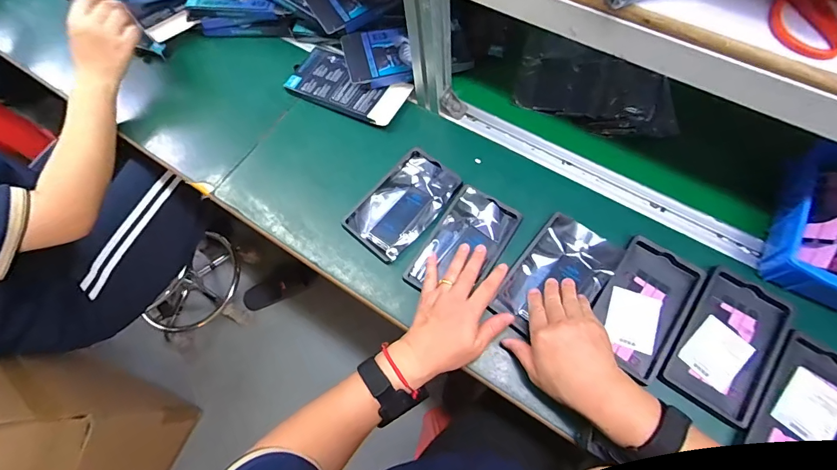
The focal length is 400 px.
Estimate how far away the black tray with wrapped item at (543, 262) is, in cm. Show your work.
Edge pixels: (593, 230), (517, 331)
Real span ≈ 15.6 cm
Apparent span = √((593 - 517)² + (331 - 230)²) = 126 px
Depth = focal length × real span / apparent span = 400 × 15.6 / 126 = 49.5 cm
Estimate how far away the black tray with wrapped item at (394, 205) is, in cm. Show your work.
Edge pixels: (442, 165), (365, 246)
Real span ≈ 15.6 cm
Apparent span = √((442 - 365)² + (246 - 165)²) = 112 px
Depth = focal length × real span / apparent span = 400 × 15.6 / 112 = 55.7 cm
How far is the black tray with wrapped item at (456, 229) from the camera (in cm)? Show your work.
Edge pixels: (482, 192), (416, 289)
Real span ≈ 15.4 cm
Apparent span = √((482 - 416)² + (289 - 192)²) = 117 px
Depth = focal length × real span / apparent span = 400 × 15.4 / 117 = 52.6 cm
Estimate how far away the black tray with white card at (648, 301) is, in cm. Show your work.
Edge pixels: (680, 258), (620, 367)
Real span ≈ 15.1 cm
Apparent span = √((680 - 620)² + (367 - 258)²) = 124 px
Depth = focal length × real span / apparent span = 400 × 15.1 / 124 = 48.7 cm
